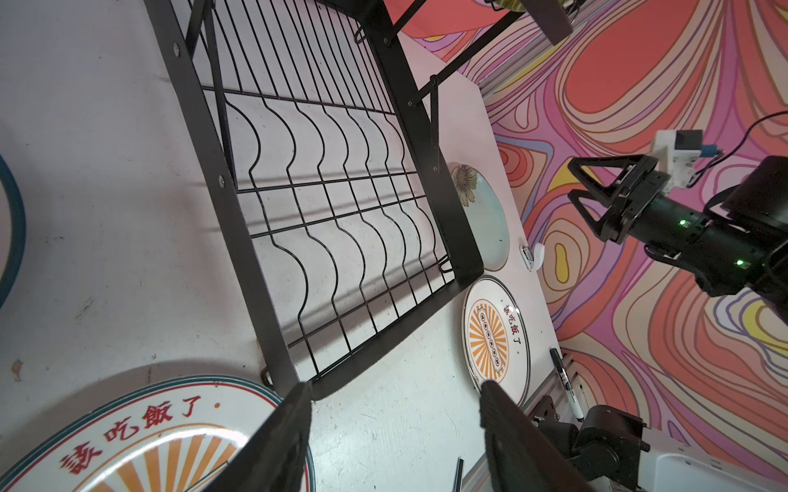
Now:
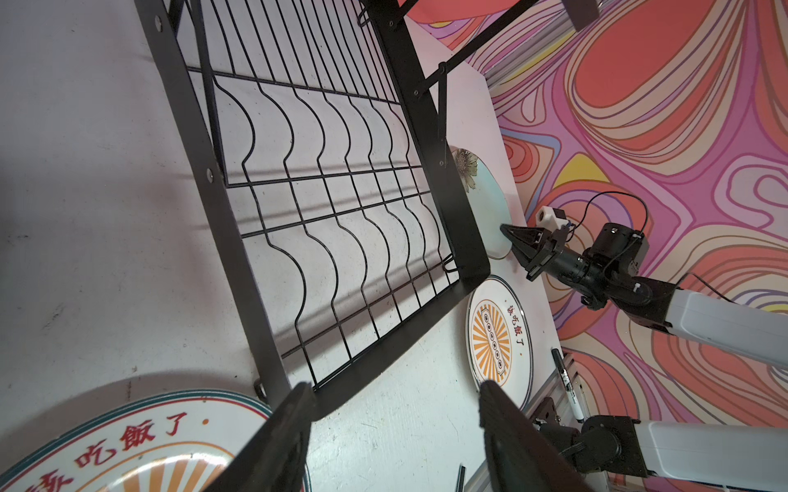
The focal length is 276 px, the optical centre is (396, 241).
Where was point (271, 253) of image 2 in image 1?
[275, 253]
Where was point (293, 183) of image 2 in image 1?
[295, 189]
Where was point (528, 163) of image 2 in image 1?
[523, 168]
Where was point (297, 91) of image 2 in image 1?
[298, 105]
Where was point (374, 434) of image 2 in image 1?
[374, 425]
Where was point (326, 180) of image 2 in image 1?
[326, 185]
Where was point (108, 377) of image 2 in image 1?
[131, 363]
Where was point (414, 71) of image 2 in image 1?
[408, 83]
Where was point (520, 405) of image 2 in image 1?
[518, 402]
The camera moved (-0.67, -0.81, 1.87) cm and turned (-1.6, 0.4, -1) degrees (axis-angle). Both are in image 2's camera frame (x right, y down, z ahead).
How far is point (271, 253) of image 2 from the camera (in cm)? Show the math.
Match in image 1: (275, 253)
Lens distortion: small
With the camera's turn undone = (275, 253) rotated by (1.6, -0.4, 1) degrees = (273, 243)
Shift in y = 243 − 253 = -10 px
Pixels from centre = 243 − 241 = 2 px
Depth = (focal length × move down − pixels from centre × move ahead) / shift = (276 × (-0.81) − 2 × 1.87) / (-10) = (-223.56 − 3.74) / (-10) = -227.3 / (-10) = 22.7 cm
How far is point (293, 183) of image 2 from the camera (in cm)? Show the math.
Match in image 1: (295, 189)
Lens distortion: small
With the camera's turn undone = (295, 189) rotated by (1.6, -0.4, 1) degrees = (293, 179)
Shift in y = 179 − 183 = -4 px, too small to triangulate
Depth by eye ≈ 24.7 cm
